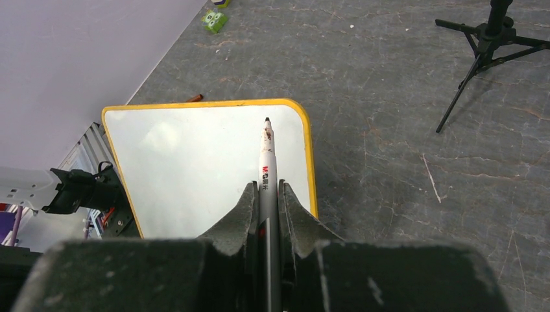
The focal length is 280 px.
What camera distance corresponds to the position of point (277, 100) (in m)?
0.26

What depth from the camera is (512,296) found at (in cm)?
29.4

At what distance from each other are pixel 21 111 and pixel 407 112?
90.3 cm

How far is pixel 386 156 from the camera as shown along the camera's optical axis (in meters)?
0.40

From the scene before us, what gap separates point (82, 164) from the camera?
2.585 ft

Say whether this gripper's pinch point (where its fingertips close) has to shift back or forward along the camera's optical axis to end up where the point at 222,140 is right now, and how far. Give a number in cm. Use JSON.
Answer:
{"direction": "forward", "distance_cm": 15.3}

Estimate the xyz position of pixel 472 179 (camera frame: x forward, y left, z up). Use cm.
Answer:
(34.5, -24.7, -2.7)

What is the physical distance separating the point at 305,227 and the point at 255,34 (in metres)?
0.62

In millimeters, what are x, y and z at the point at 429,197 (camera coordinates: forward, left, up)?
(360, -202, -53)

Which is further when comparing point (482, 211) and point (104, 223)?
point (104, 223)

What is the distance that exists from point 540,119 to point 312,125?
0.962 feet

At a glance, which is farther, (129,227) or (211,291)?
(129,227)

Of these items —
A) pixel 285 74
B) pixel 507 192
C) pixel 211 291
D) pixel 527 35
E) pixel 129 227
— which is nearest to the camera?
pixel 211 291

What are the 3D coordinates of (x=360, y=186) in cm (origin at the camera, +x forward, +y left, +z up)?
(40.6, -12.7, -4.2)

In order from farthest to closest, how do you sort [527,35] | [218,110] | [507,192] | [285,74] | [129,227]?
1. [129,227]
2. [285,74]
3. [527,35]
4. [507,192]
5. [218,110]

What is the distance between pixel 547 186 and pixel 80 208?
90.7 cm

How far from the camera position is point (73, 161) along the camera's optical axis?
81.9cm

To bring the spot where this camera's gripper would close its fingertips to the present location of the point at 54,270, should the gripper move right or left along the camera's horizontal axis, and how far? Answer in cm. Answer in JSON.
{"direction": "left", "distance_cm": 2.4}

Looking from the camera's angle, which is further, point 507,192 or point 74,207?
point 74,207

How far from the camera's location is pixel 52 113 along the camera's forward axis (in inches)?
29.97

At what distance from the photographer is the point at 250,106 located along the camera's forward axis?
274 millimetres

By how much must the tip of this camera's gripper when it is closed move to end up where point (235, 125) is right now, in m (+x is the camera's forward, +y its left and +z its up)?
(0.140, 0.038, 0.049)

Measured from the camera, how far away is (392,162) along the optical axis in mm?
397

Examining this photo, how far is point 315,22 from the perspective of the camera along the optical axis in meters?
0.56

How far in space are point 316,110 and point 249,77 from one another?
0.613ft

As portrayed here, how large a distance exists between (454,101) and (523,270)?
20.6cm

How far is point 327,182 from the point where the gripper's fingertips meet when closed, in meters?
0.29
